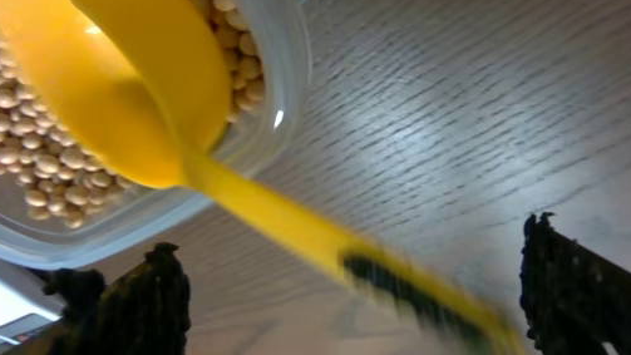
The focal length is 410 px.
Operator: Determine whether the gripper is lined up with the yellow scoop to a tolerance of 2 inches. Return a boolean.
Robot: false
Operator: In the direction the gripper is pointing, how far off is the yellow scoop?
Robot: 2.0 inches
